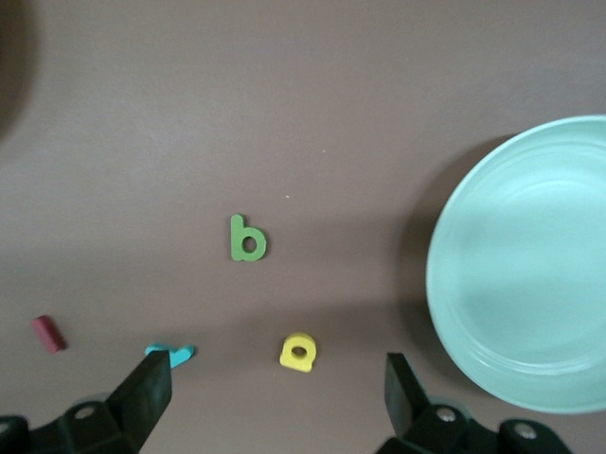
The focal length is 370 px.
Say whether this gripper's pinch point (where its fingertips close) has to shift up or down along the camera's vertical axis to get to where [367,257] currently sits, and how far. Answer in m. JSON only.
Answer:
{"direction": "up", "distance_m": 0.039}

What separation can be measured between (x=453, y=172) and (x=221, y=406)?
0.794 feet

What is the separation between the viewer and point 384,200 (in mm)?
255

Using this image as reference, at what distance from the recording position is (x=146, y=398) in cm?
12.7

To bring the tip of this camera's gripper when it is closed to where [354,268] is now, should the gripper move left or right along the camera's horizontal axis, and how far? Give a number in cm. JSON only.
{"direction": "right", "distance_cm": 4.6}

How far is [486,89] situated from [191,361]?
0.285 m

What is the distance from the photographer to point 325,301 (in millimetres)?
265

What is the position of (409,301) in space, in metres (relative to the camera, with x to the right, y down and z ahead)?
(0.075, 0.053, 0.265)

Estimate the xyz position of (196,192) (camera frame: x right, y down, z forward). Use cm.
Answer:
(-7.6, -2.5, 25.5)

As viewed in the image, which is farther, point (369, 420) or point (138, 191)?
point (369, 420)

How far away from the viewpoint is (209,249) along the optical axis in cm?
26.0

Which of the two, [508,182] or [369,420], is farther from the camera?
[369,420]

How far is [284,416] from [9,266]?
0.230 metres

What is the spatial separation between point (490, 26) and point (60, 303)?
357 mm

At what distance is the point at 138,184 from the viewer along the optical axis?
0.254m

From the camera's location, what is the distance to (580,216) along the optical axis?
0.827 ft

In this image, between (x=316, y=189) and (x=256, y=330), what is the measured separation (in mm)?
112

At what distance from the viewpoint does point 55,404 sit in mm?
277

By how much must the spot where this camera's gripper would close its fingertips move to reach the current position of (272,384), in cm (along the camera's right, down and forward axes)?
(-1.4, 5.8, 11.1)

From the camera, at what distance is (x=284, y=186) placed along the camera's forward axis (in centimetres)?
25.4

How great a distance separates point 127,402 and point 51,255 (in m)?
0.198

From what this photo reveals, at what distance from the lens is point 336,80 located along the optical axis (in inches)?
9.64

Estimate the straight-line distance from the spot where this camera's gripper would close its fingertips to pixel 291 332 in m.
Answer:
0.106

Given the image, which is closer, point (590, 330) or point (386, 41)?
point (386, 41)

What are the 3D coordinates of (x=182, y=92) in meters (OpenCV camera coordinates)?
(-0.083, -0.092, 0.246)
